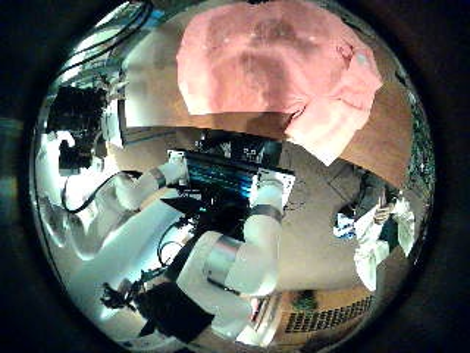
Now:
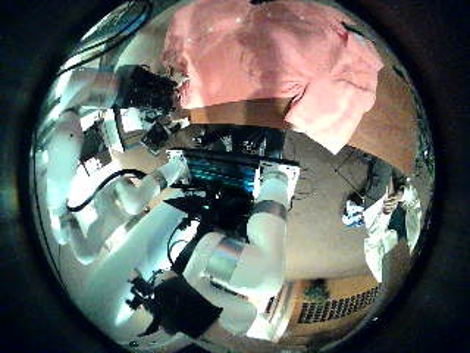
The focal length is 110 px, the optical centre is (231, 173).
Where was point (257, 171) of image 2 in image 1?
[255, 177]
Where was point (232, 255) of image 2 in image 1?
[231, 252]
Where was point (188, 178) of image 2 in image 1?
[187, 180]
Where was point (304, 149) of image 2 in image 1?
[299, 161]
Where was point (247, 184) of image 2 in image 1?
[244, 190]
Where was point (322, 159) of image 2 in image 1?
[315, 171]
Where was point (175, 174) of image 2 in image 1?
[174, 174]
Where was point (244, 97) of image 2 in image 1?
[248, 109]
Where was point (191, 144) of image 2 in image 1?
[191, 147]
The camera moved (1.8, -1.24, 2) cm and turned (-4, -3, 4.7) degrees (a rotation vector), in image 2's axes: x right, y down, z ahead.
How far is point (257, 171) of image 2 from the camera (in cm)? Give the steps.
Same point in image 1: (255, 177)
Lens distortion: small
Without the rotation = (255, 177) rotated by (4, 3, -4.7) degrees = (261, 167)
Disparity in x = 261 - 257 = 4 px, too small to triangulate
Estimated depth ≈ 36.8 cm
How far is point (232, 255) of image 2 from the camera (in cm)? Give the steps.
Same point in image 1: (231, 252)
Lens distortion: too large to triangulate
Estimated depth ≈ 15.6 cm
